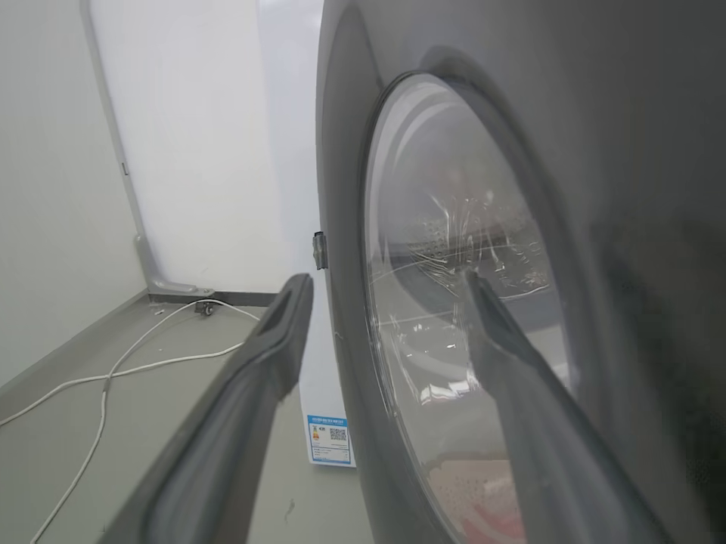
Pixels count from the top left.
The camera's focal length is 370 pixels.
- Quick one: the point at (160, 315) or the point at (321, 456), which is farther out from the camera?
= point at (160, 315)
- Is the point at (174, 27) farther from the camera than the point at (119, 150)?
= No
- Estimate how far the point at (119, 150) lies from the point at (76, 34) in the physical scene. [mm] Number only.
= 296
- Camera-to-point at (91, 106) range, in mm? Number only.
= 980
